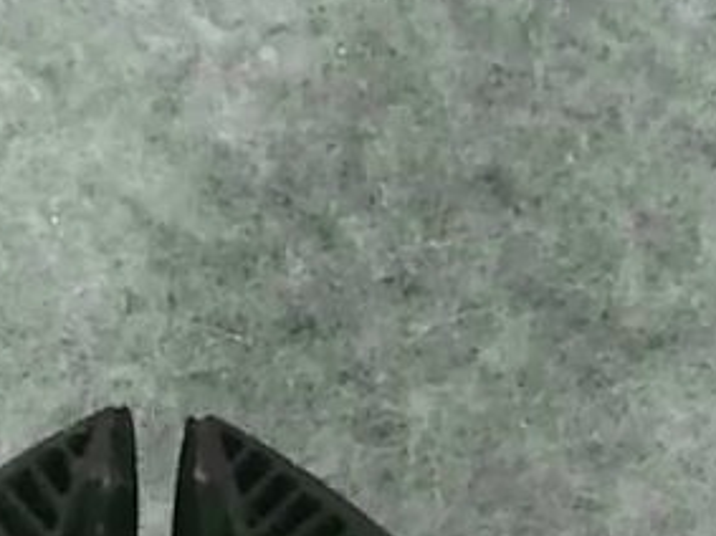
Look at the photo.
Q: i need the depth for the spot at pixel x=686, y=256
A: 0.17 m
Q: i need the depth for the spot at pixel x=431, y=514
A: 0.16 m
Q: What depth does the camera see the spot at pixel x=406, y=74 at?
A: 0.16 m
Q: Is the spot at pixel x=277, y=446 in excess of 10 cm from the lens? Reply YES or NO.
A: YES
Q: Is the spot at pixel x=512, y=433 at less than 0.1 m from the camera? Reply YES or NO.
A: NO
